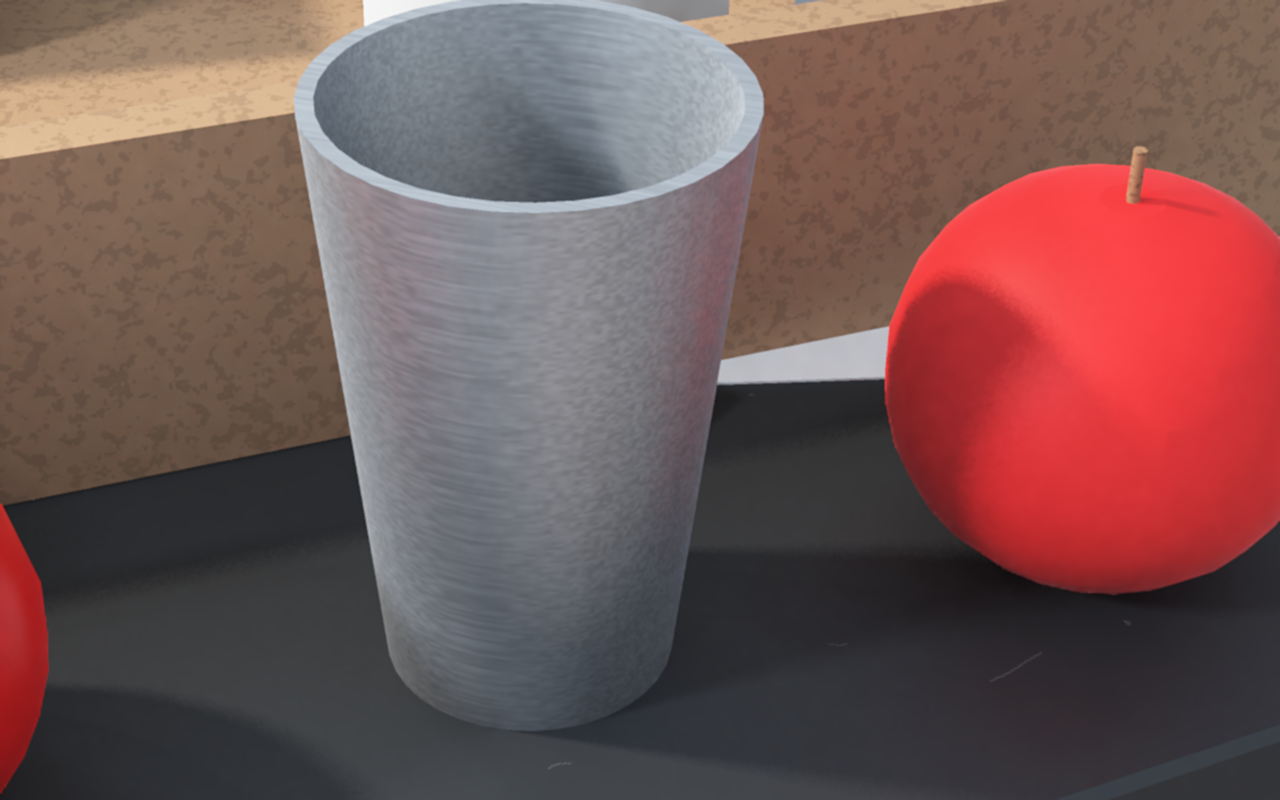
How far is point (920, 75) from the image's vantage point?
513 mm

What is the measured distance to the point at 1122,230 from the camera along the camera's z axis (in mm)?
436

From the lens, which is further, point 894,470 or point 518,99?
point 894,470

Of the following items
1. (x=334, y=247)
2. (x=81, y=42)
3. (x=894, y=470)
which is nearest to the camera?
(x=334, y=247)

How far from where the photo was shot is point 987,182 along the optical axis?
1.756 ft

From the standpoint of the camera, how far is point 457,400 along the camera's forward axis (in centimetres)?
38.9

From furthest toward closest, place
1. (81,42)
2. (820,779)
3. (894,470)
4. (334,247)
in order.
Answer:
(81,42) → (894,470) → (820,779) → (334,247)

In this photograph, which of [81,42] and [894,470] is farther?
[81,42]

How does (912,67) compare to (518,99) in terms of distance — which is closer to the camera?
(518,99)

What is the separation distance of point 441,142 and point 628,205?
0.237ft

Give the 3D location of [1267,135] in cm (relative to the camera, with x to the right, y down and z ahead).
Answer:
(14.1, -5.9, 55.9)

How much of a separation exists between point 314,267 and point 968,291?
129 mm

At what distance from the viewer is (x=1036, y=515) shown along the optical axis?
436 mm

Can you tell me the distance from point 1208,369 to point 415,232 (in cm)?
14.2

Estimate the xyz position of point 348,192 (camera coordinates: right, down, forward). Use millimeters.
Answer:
(-44, -31, 375)

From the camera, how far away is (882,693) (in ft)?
1.463

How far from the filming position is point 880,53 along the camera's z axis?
0.506 meters

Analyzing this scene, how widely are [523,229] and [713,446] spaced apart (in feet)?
0.491

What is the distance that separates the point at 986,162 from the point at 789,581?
4.48 inches

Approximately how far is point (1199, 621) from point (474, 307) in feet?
0.546

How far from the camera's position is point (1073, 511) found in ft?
1.421

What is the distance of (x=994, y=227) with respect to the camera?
17.55 inches

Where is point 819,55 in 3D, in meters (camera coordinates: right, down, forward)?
(0.036, -0.069, 0.501)
